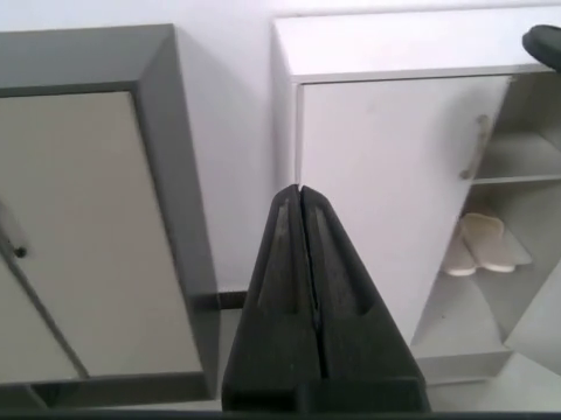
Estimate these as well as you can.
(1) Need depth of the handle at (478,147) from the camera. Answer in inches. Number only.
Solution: 22
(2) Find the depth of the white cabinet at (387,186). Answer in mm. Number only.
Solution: 573
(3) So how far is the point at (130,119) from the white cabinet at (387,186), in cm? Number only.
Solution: 37
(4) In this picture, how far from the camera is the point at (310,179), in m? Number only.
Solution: 0.55
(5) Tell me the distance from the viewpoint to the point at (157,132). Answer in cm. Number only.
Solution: 53
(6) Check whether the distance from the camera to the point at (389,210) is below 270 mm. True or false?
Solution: false
